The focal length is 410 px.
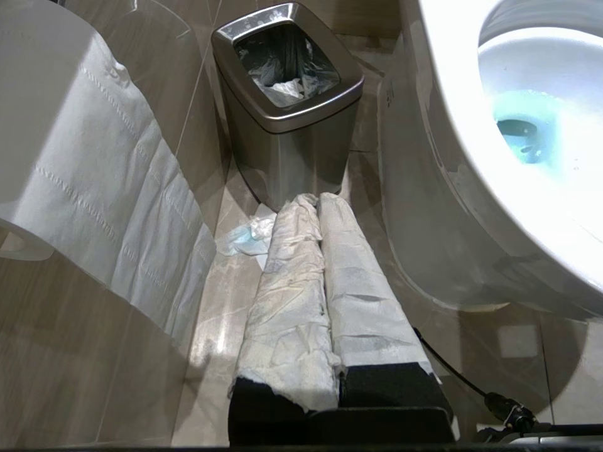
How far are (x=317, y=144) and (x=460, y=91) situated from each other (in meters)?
0.248

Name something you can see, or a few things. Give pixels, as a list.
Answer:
- steel bin (287, 93)

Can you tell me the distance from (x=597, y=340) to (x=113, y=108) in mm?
843

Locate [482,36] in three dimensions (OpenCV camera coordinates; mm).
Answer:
(215, -227, 501)

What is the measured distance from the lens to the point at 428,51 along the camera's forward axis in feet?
1.512

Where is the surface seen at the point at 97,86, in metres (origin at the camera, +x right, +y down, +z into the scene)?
(-0.098, -0.067, 0.190)

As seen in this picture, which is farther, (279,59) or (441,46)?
(279,59)

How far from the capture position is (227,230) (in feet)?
2.620

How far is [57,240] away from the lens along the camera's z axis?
0.165 metres

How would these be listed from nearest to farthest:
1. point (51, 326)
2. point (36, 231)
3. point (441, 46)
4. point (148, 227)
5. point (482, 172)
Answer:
point (36, 231) → point (148, 227) → point (51, 326) → point (482, 172) → point (441, 46)

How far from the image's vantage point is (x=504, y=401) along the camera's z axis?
54.8 cm

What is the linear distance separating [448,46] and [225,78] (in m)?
0.319

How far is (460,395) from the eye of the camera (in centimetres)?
66.9

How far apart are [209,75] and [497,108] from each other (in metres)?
0.448

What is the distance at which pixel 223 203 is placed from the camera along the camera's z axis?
2.728 ft

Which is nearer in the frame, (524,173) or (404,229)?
(524,173)

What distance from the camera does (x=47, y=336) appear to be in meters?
0.308

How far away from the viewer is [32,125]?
15.8 centimetres
